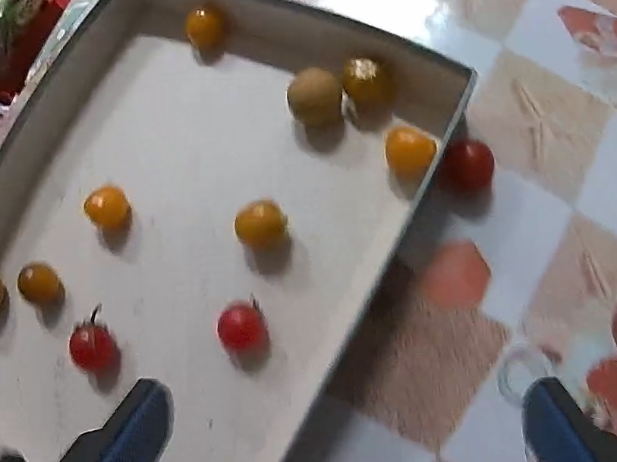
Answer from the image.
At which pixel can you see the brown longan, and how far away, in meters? (314,96), 0.199 m
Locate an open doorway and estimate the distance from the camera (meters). not in frame
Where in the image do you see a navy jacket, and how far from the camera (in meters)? no navy jacket in this image
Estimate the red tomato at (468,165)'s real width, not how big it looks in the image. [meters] 0.023 m
